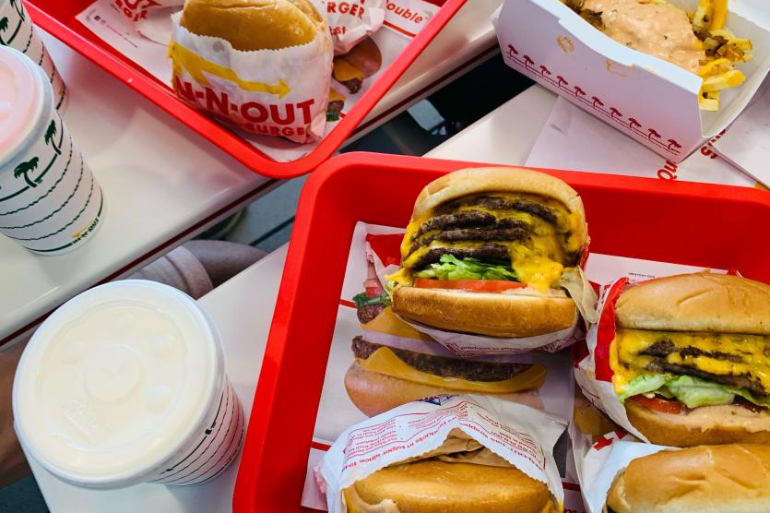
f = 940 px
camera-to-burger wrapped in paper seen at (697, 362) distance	48.6 centimeters
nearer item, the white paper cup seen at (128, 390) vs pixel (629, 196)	the white paper cup seen at (128, 390)
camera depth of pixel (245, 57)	56.2 centimeters
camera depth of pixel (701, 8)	64.1 centimeters
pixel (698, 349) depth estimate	49.0 centimeters
